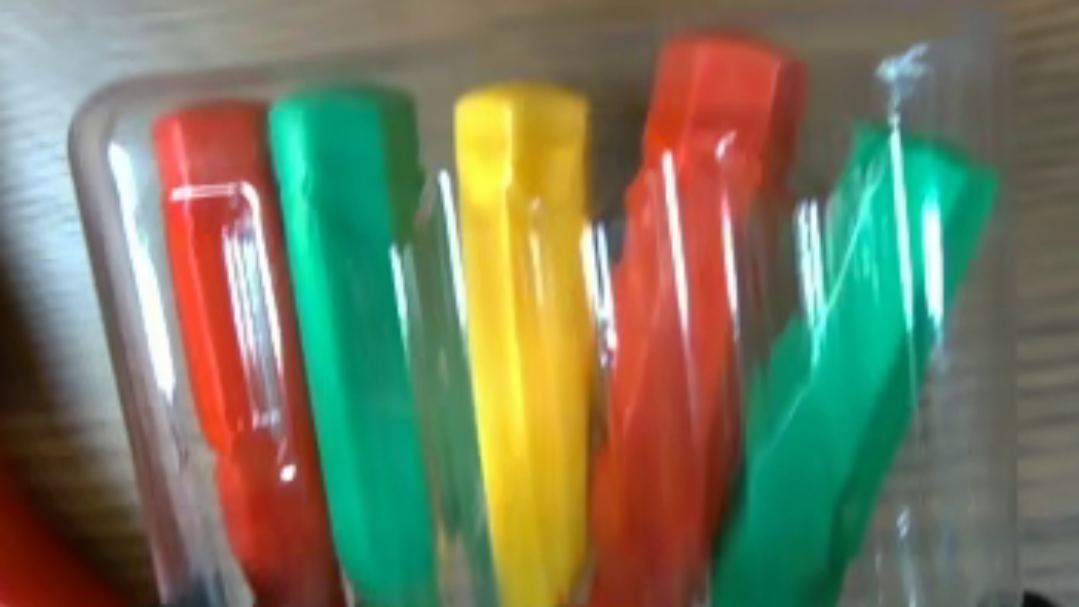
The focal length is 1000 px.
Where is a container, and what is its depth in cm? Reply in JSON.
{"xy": [556, 288], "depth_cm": 8.7}
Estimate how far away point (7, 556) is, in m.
0.125
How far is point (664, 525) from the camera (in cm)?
8.8
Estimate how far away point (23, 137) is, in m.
0.121
